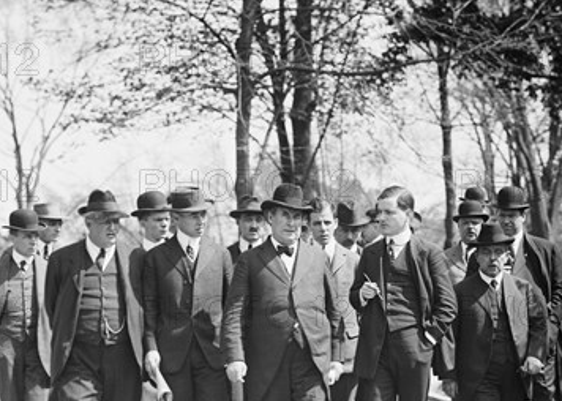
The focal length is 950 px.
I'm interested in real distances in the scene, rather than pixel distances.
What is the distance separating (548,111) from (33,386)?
61.4 feet

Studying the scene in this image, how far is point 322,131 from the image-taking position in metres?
14.5

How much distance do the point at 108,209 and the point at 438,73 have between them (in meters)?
8.38

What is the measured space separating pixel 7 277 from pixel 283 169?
8671 mm

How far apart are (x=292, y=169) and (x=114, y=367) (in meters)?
9.36

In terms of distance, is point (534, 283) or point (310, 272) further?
point (534, 283)

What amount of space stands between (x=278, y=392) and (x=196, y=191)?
1.62m

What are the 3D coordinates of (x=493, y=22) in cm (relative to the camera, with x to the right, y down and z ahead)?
(377, -315, 1708)

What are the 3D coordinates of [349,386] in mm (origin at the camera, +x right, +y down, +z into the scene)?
(547, 1477, 7523)

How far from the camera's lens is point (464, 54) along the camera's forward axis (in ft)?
41.7

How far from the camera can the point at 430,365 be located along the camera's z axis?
21.7 feet

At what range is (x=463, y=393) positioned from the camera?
678 centimetres

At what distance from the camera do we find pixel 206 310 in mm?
6827

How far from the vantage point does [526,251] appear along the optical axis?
806 centimetres

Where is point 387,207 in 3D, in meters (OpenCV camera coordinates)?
(0.75, 0.05, 6.73)

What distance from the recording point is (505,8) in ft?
72.0

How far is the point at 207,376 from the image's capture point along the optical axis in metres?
6.77

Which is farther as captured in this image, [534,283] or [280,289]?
[534,283]

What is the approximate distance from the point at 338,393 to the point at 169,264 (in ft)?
5.93

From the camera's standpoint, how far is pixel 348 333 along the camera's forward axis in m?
7.69
